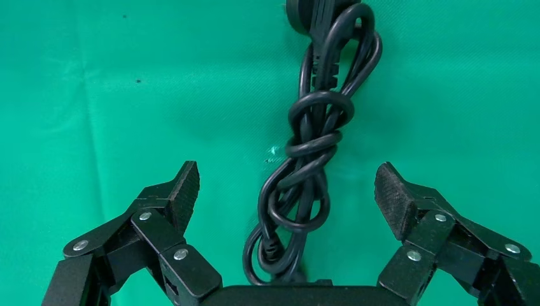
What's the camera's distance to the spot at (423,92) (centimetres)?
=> 18.8
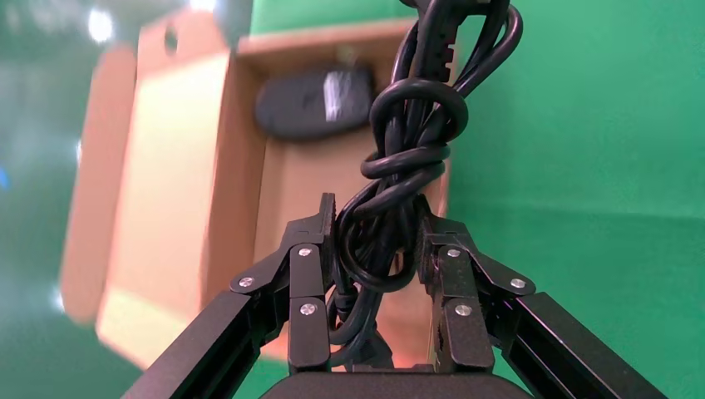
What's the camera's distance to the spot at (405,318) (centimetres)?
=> 26.9
